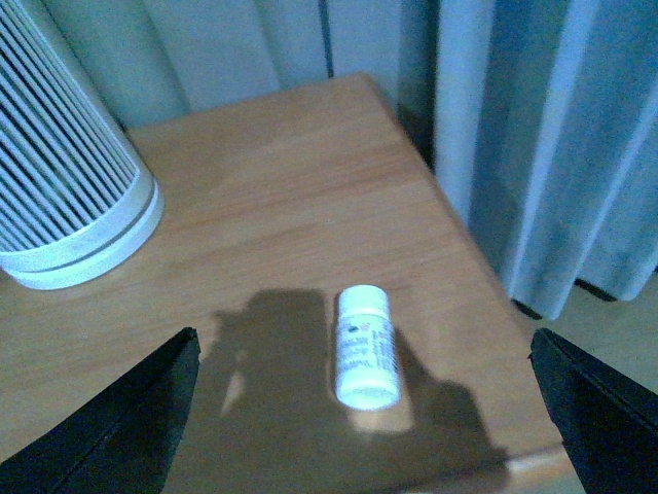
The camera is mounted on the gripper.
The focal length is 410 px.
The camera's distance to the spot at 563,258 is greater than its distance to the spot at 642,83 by 19.6 centimetres.
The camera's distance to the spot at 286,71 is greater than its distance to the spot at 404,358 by 19.8 centimetres.
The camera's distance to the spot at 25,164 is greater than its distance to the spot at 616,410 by 16.2 centimetres.
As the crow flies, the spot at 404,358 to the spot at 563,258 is 51.4 centimetres.
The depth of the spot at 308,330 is 22.9 centimetres.
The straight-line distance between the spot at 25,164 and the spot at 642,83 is 54.4 centimetres.
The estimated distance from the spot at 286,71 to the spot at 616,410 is 40.5 centimetres.
